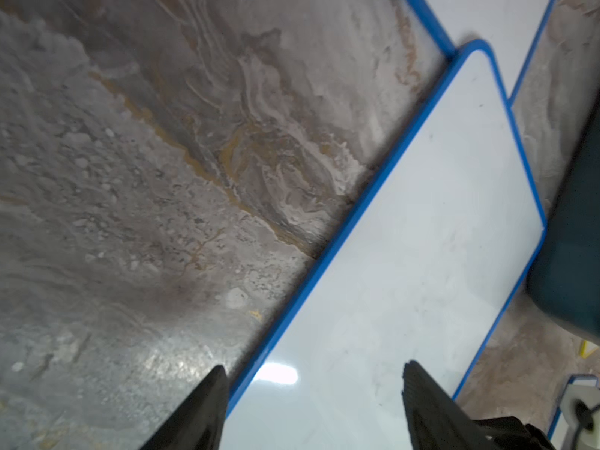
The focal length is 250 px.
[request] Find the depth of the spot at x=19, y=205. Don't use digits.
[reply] Three inches.
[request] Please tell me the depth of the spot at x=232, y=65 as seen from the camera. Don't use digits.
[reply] Four inches.
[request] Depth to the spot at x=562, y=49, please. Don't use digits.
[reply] Eight inches.
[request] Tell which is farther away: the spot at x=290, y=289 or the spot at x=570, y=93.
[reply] The spot at x=570, y=93.
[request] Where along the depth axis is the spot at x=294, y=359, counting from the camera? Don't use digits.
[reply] Six inches.
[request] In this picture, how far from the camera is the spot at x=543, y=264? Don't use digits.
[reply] Ten inches.
